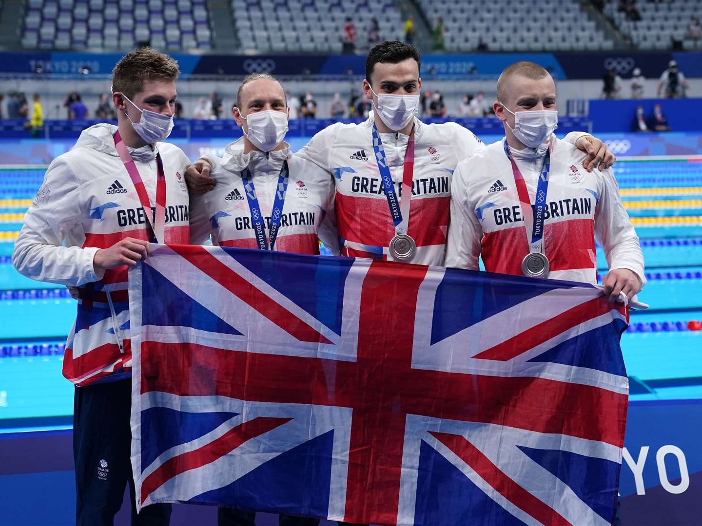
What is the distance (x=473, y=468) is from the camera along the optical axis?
2.52 metres

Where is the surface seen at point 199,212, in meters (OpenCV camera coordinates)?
(-0.63, -0.21, 2.92)

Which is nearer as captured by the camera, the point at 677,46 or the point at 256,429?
the point at 256,429

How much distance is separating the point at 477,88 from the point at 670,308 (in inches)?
703

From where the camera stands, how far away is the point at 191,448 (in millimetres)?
2602

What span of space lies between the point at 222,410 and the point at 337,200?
38.0 inches

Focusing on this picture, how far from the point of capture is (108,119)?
1934 centimetres

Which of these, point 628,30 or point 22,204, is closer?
point 22,204

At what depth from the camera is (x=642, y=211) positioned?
34.0ft

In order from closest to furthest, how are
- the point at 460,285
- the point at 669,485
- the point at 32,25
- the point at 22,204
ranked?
the point at 460,285 < the point at 669,485 < the point at 22,204 < the point at 32,25

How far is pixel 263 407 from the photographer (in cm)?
260

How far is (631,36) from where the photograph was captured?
81.2ft

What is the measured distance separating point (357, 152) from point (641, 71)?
23.5 m

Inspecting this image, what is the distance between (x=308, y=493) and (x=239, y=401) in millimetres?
421

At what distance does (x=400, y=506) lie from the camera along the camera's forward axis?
2545 millimetres

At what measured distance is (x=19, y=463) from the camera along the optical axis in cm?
319

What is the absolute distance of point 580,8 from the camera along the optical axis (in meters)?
26.9

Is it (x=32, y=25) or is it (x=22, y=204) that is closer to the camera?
(x=22, y=204)

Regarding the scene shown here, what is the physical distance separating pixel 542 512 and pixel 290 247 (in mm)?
1359

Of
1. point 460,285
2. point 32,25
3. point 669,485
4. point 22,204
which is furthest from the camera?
point 32,25

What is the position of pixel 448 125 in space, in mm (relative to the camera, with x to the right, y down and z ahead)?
(410, -576, 2944)

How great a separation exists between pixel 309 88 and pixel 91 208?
2088cm

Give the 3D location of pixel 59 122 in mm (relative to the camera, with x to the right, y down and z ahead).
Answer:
(-7503, -3630, 18179)
